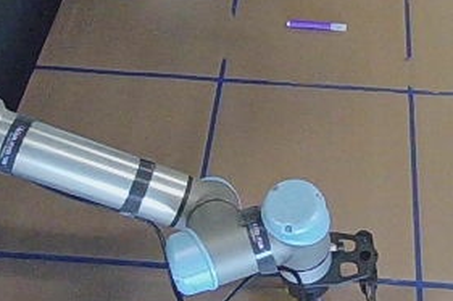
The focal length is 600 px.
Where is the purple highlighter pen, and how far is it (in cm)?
(332, 26), 133.6 cm
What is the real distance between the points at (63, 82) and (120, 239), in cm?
38.7
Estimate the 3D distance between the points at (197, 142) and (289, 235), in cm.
53.1
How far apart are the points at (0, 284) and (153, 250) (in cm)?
25.8
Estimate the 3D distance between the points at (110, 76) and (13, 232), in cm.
36.7
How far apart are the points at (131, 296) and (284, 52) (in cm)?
58.7
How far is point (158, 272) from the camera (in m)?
1.020
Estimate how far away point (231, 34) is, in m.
1.329
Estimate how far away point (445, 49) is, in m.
1.302
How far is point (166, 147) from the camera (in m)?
1.159
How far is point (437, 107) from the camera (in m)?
1.219
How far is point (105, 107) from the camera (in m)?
1.219
